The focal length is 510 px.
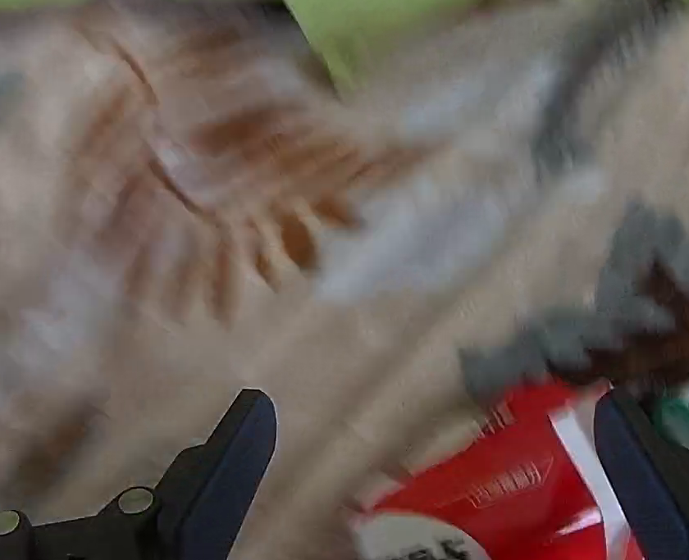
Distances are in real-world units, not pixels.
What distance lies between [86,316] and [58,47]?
0.436 ft

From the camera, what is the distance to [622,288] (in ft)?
0.545

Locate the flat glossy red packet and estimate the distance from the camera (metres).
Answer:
(489, 545), 0.109 metres

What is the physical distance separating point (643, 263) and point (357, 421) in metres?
0.123

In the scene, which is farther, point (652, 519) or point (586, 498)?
point (586, 498)

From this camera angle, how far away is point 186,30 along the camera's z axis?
8.06 inches

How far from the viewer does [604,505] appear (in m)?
0.114

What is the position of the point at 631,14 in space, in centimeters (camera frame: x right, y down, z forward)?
(16.0, -15.5, 22.7)

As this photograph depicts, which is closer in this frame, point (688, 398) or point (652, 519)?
point (652, 519)

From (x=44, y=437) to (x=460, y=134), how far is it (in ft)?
0.637

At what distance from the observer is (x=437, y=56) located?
207mm

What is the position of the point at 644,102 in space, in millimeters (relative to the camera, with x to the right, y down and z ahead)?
(140, -86, 199)

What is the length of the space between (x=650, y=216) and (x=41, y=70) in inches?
11.02

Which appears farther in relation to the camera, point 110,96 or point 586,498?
point 110,96

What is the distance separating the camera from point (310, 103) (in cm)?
19.4

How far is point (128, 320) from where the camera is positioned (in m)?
0.166

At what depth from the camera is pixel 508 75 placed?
20.2 centimetres

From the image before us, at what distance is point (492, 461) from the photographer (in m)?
0.126
